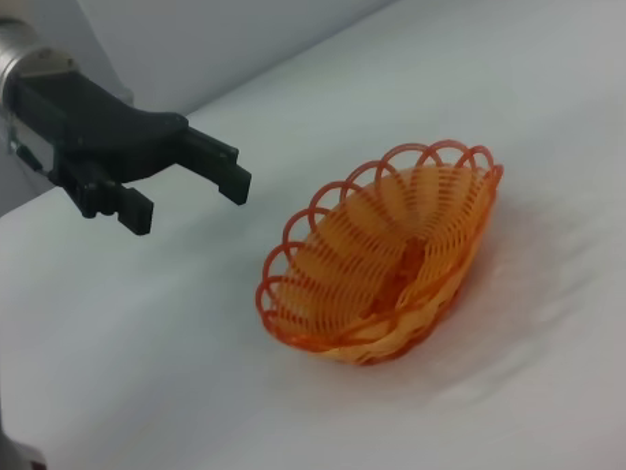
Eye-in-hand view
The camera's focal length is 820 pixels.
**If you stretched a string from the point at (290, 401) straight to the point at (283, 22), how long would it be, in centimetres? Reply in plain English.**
The Euclidean distance from the point at (290, 401) to the point at (283, 22) measures 63.2 cm.

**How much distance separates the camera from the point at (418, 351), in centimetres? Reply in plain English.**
The point at (418, 351) sits 45.6 cm from the camera.

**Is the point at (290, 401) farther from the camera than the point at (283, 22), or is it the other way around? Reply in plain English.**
Looking at the point at (290, 401) and the point at (283, 22), the one further back is the point at (283, 22).

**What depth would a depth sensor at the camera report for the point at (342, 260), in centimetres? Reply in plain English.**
The camera sees the point at (342, 260) at a depth of 52.2 cm.

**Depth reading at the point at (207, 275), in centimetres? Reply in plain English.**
In camera coordinates, the point at (207, 275) has a depth of 62.4 cm.

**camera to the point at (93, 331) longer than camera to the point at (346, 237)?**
Yes.

